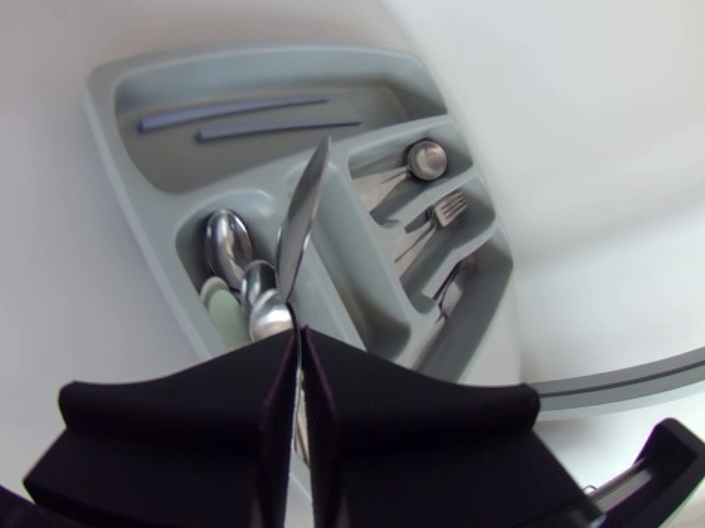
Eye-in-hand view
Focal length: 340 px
- For this photo, is the spot at column 20, row 267 or the spot at column 197, row 127 closer to the camera?
= spot at column 20, row 267
- When you look at this photo, can you tell me which of the two, the spot at column 33, row 206 or the spot at column 420, row 121, is positioned farther away from the camera that took it?
= spot at column 420, row 121
- What depth would a depth sensor at the camera report for the spot at column 489, row 102? Answer in cm.
= 53.8
- Are the camera and the spot at column 63, row 340 separated by more than 20 centimeters? Yes or no?
= No
- Taking depth into account, what's the distance between the spot at column 197, row 127 and the spot at column 420, row 121? Answer in cm.
= 19.5
- Report the depth value at the spot at column 51, row 316. Answer in cm.
= 10.6
- Now find how far the spot at column 51, row 316 is from the spot at column 63, row 340. Answer in cm.
= 1.2
